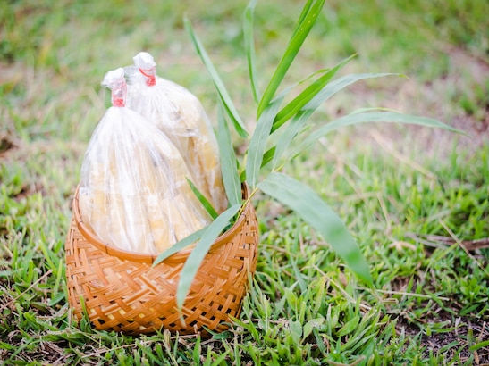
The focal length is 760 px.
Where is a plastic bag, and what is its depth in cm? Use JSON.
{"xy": [135, 182], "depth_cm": 87.5}
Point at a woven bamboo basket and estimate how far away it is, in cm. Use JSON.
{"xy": [155, 287], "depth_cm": 86.7}
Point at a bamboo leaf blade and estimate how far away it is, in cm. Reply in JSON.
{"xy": [216, 81], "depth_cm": 95.9}
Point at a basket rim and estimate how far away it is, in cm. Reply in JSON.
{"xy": [150, 256], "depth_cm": 84.7}
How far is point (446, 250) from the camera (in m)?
1.086
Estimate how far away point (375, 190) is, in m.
1.203
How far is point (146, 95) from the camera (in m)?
0.930
